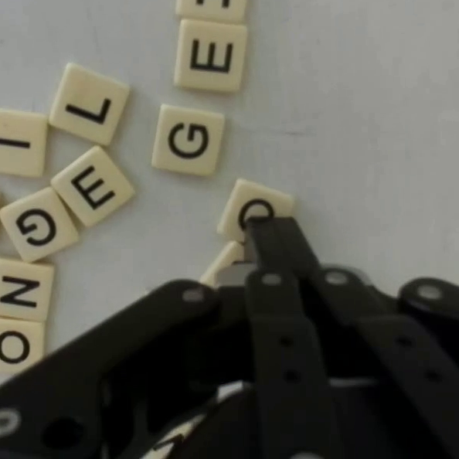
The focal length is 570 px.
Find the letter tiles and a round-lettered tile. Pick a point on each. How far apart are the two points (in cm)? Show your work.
Letter tiles: pixel (94, 186), depth ≈ 16.8 cm
Round-lettered tile: pixel (248, 203), depth ≈ 17.6 cm
Gap in the image plane ≈ 4.7 cm
Depth gap = 17.6 − 16.8 = 0.8 cm
Distance = √(gap in the image plane² + depth gap²) = √(4.7² + 0.8²) = 4.8 cm
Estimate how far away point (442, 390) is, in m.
0.085
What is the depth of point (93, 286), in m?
0.181
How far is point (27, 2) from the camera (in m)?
0.158
